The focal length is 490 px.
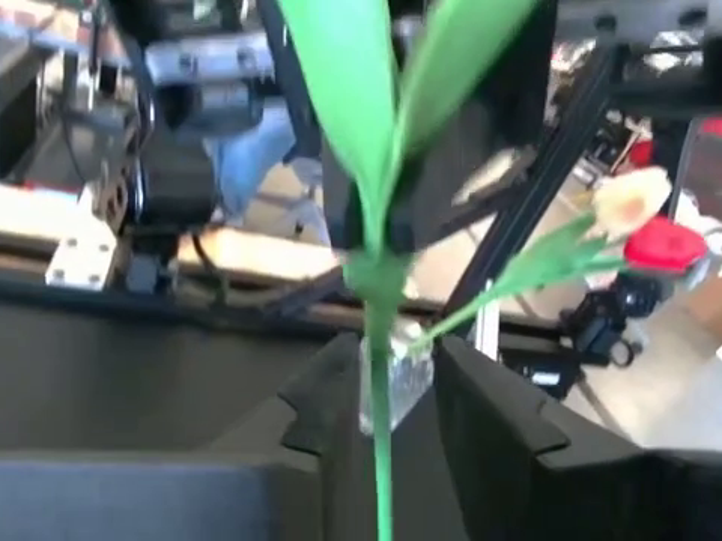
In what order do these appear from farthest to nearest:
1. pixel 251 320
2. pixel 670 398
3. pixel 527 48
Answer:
pixel 670 398
pixel 251 320
pixel 527 48

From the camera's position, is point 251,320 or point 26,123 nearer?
point 251,320

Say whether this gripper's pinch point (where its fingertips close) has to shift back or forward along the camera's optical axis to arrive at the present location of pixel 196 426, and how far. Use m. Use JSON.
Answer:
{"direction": "forward", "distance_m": 0.292}

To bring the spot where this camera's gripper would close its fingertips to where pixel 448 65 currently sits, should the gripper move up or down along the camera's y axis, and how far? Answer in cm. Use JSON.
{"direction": "up", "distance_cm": 6.0}

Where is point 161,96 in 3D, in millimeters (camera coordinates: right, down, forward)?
(-68, -59, 164)

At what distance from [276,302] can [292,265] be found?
0.123m

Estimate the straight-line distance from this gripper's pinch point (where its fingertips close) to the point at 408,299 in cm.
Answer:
54.2

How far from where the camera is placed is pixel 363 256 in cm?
8.9

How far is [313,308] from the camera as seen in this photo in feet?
1.829

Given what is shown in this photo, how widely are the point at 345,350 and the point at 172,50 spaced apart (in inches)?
4.60

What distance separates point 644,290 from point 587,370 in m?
0.151

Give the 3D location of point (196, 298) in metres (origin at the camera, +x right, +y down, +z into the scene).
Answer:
(-0.169, 0.029, 0.498)

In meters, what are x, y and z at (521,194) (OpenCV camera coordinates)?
(0.165, -0.078, 0.502)

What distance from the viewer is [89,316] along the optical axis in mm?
455

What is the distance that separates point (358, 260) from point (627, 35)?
0.358 feet

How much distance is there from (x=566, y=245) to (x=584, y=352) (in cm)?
42.9

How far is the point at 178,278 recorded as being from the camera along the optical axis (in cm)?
50.6

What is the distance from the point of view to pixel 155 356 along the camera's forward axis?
0.443 metres

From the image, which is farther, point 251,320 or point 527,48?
point 251,320

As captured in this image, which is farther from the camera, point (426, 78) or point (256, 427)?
point (426, 78)

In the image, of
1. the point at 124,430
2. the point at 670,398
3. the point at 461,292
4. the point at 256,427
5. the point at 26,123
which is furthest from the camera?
the point at 670,398

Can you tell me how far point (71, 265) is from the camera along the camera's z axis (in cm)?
46.8

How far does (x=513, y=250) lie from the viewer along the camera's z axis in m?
0.543

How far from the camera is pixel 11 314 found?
423 mm

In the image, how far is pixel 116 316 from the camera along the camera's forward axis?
0.467 metres

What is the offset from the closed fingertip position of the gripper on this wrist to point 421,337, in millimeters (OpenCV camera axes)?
(45, 40, 329)

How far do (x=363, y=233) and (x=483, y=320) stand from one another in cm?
50.3
